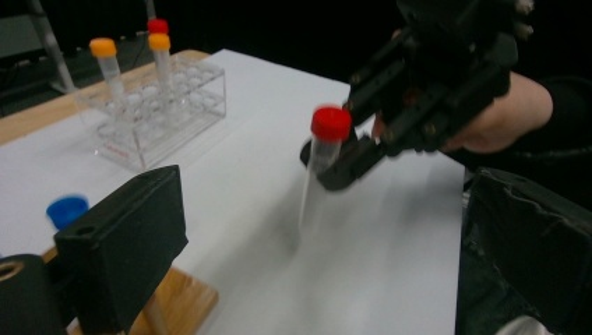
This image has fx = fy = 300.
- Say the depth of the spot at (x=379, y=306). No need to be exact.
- 246 millimeters.
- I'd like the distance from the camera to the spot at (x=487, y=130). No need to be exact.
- 205 millimeters.
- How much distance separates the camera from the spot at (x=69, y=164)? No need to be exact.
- 337 millimeters.
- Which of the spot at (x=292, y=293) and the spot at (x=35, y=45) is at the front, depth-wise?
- The spot at (x=292, y=293).
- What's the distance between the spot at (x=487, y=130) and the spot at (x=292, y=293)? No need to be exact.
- 190 millimeters.
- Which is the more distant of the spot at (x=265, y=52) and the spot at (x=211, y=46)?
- The spot at (x=211, y=46).
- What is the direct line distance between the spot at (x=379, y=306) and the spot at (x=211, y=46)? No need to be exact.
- 1484 millimeters.
